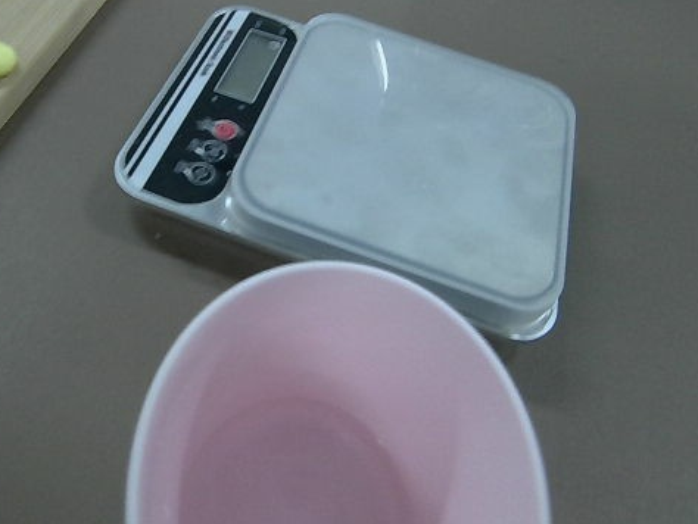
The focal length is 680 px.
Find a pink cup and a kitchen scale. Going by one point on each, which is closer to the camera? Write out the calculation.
Pink cup: pixel (327, 411), depth ≈ 18.6 cm
Kitchen scale: pixel (330, 137), depth ≈ 30.8 cm
Comparison: 18.6 < 30.8
Closer to the camera: pink cup
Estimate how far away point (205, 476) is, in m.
0.185
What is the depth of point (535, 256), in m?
0.284
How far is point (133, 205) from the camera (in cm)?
31.6
